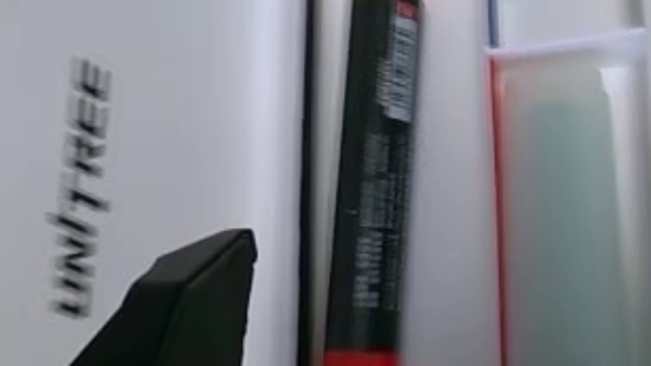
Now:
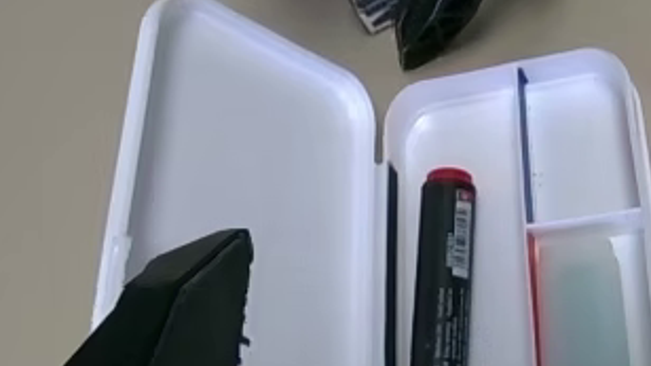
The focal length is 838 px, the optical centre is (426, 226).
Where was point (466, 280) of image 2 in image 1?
[407, 124]
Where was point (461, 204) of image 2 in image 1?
[403, 21]
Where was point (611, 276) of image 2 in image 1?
[600, 119]
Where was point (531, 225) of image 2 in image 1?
[495, 50]
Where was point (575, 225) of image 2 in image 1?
[554, 50]
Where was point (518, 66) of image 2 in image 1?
out of view
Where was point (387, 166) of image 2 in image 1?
out of view
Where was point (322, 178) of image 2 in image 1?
out of view
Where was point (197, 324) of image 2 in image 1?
on the gripper
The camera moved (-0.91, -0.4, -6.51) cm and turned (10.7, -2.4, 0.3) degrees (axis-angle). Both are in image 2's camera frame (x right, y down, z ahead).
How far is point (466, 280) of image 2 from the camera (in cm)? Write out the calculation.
Match in image 1: (407, 124)
Lens distortion: small
With the camera's turn undone = (407, 124) rotated by (-10.7, 2.4, -0.3) degrees = (442, 281)
Disparity in x = 442 − 466 = -24 px
Pixels from centre = 442 − 426 = 16 px
Depth = (focal length × move right − pixels from centre × move ahead) ÷ disparity = (838 × (-0.91) − 16 × (-6.51)) ÷ (-24) = (-762.58 − (-104.16)) ÷ (-24) = -658.42 ÷ (-24) = 27.4 cm
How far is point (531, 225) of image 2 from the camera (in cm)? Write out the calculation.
Match in image 1: (495, 50)
Lens distortion: small
With the camera's turn undone = (495, 50) rotated by (-10.7, 2.4, -0.3) degrees = (528, 208)
Disparity in y = 208 − 225 = -17 px
Pixels from centre = 208 − 226 = -18 px
Depth = (focal length × move down − pixels from centre × move ahead) ÷ disparity = (838 × (-0.4) − (-18) × (-6.51)) ÷ (-17) = (-335.2 − 117.18) ÷ (-17) = -452.38 ÷ (-17) = 26.6 cm
